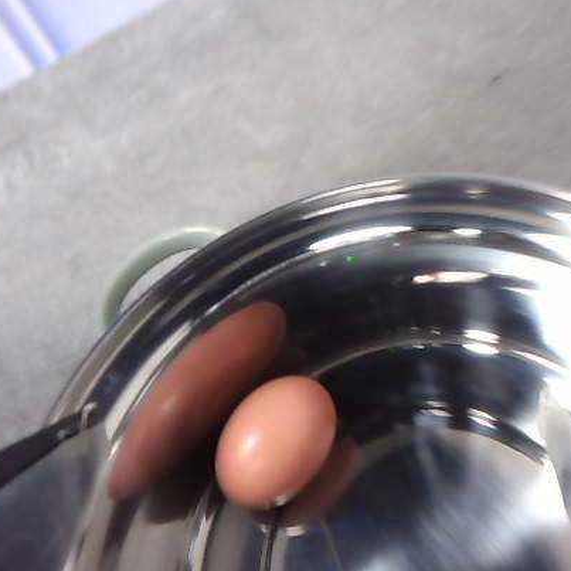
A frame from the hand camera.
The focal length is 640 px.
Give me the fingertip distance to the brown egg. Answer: approx. 4.2 in
